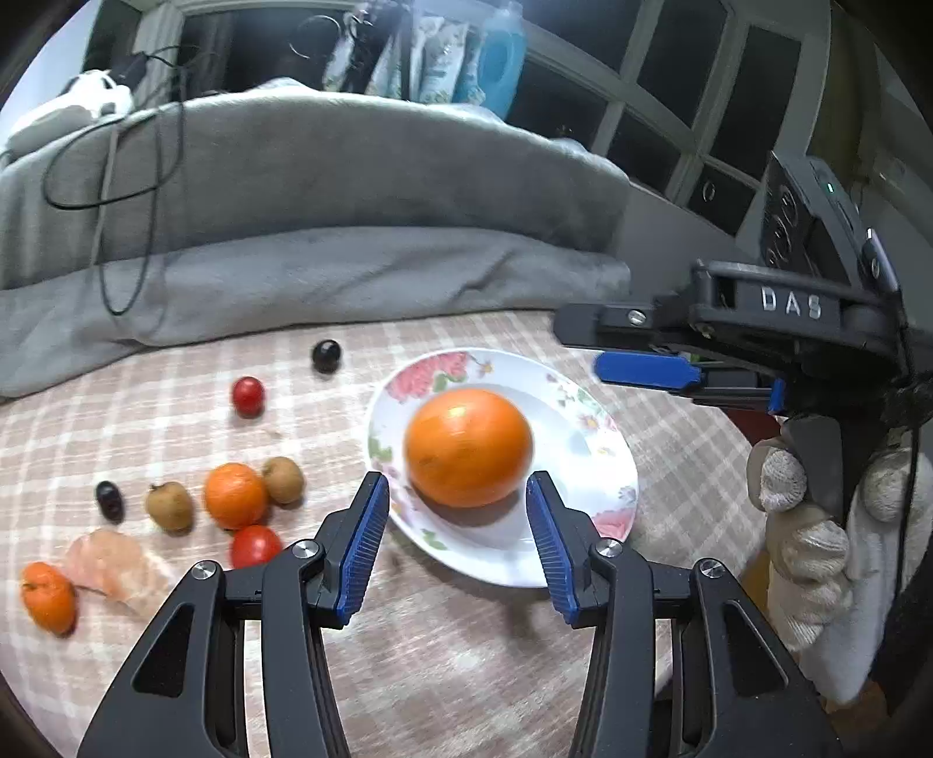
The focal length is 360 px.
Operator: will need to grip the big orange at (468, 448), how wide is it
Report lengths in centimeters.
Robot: 6.8
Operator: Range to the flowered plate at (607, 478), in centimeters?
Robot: 22.0
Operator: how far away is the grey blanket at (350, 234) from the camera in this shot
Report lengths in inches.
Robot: 11.6
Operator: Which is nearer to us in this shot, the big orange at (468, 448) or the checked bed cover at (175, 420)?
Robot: big orange
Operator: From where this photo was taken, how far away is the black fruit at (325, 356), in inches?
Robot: 10.0
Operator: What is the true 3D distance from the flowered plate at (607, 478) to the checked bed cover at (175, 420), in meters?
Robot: 0.300
